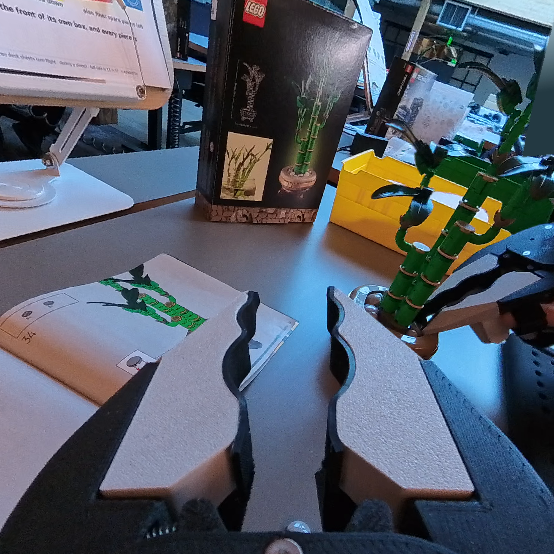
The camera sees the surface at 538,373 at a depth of 36.0 centimetres.
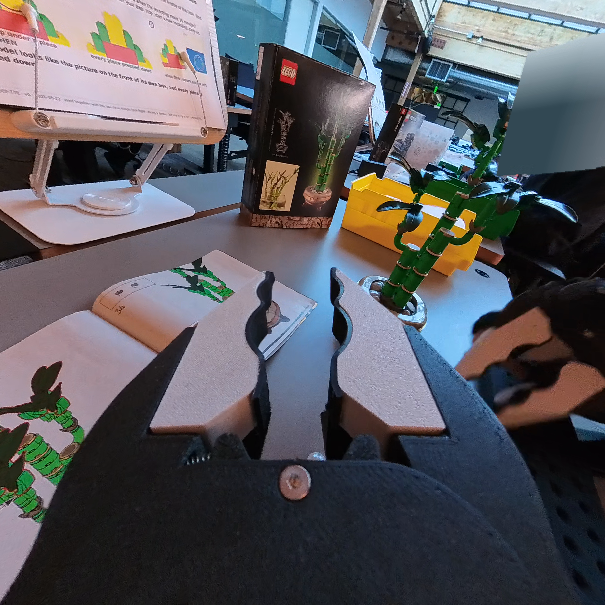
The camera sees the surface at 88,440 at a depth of 6.2 centimetres.
